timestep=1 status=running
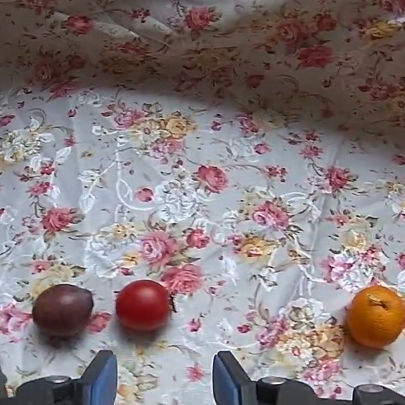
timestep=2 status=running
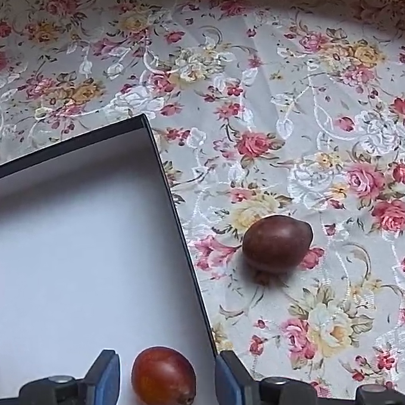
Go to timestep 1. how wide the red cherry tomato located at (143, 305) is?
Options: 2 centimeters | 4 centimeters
4 centimeters
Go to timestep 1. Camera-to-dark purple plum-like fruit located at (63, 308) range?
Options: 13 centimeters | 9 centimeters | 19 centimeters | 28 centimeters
28 centimeters
